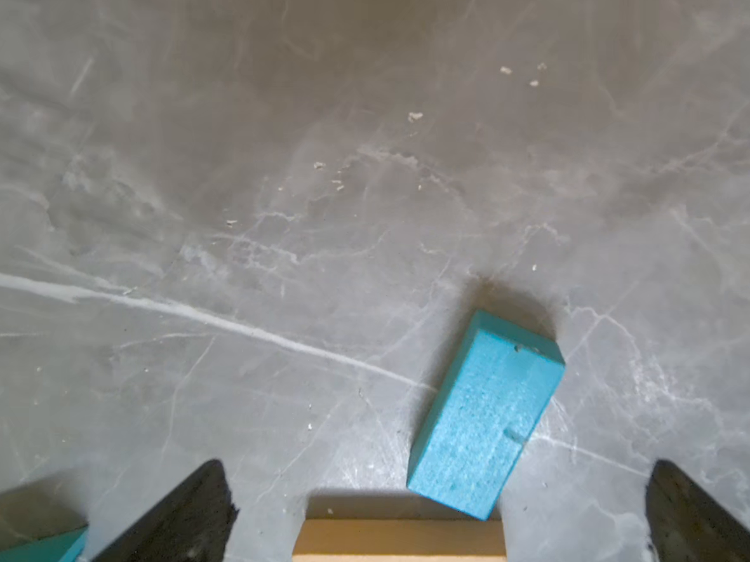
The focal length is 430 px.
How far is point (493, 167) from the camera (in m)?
0.133
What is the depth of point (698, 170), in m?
0.131
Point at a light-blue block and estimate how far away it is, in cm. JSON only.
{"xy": [506, 372], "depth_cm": 13.2}
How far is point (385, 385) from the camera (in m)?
0.152
